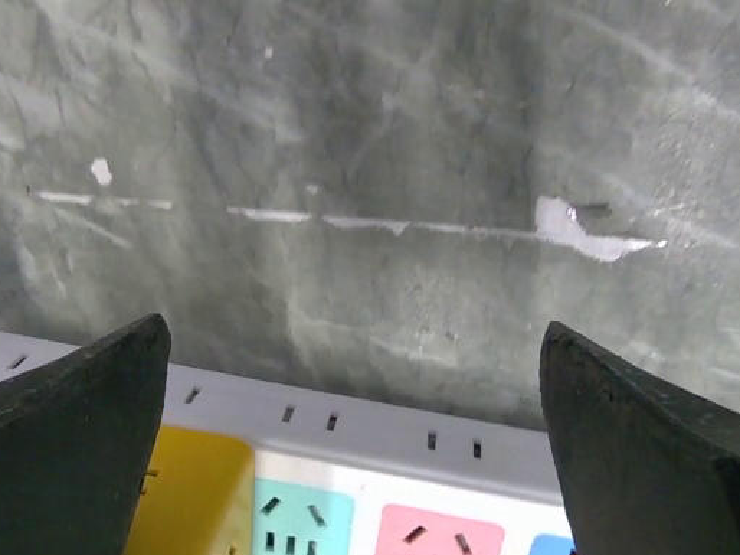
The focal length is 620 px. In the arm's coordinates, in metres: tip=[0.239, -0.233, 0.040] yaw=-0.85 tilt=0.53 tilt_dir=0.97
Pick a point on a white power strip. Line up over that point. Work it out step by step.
White power strip: at (383, 454)
Spot straight below the gripper: (374, 280)
Error right in the image ≈ 0.006 m
Error up in the image ≈ -0.042 m
Image right, in the arm's axes = (cos(yaw), sin(yaw)) = (cos(-0.85), sin(-0.85)) = (0.660, -0.751)
Image up, in the arm's axes = (-sin(yaw), cos(yaw)) = (0.751, 0.660)
Move = error right × image right + error up × image up = 0.006 × (0.660, -0.751) + (-0.042) × (0.751, 0.660) = (-0.028, -0.032) m
Goal = tip + move = (0.239, -0.233) + (-0.028, -0.032) = (0.211, -0.265) m
Length of the move = √((-0.028)² + (-0.032)²) = 0.043 m
Already lined up (within 0.02 m)? 0.043 ≥ 0.02, so no
